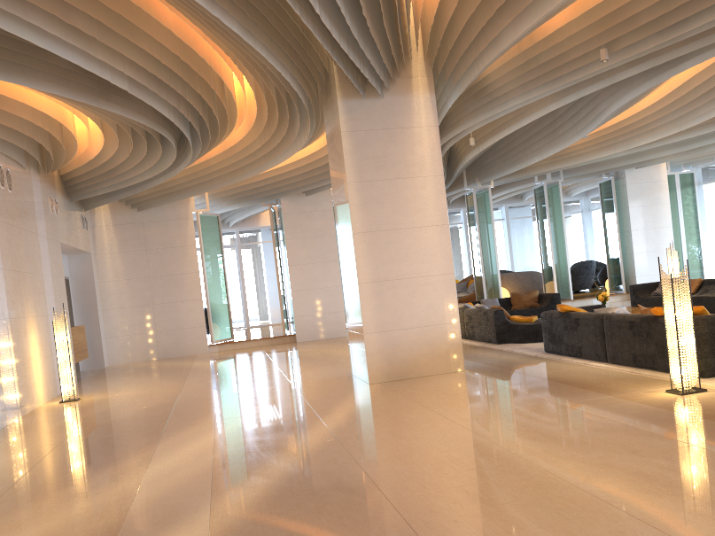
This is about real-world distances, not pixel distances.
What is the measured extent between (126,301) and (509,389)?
12.9 m

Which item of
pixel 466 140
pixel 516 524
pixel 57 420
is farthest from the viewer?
pixel 466 140

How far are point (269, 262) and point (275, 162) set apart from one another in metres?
12.7

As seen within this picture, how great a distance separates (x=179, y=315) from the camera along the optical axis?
1897 centimetres

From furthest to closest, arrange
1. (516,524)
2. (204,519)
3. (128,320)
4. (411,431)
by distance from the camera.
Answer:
(128,320) → (411,431) → (204,519) → (516,524)

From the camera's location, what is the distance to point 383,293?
9.76 meters

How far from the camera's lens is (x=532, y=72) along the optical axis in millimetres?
10254

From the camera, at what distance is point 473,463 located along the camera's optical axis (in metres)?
5.04

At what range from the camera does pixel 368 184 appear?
977 centimetres

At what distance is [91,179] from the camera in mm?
15260

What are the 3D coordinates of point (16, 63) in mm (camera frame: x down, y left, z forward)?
(-1930, 3218, 7757)

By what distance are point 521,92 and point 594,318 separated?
3.41 meters

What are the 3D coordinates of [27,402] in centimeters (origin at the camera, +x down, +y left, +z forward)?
(185, 449, 1098)

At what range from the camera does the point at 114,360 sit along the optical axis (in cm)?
1869

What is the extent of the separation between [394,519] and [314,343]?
14.3 meters

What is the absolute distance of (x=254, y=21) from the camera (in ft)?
23.9

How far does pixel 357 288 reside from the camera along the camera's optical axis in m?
9.78

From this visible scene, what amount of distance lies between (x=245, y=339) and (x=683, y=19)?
44.4 feet

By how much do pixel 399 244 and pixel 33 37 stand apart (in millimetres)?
4705

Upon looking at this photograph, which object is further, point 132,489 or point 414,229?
point 414,229

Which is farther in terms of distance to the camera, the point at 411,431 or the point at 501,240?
the point at 501,240

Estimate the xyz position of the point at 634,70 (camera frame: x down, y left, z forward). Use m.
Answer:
(-2.50, -3.51, 9.84)
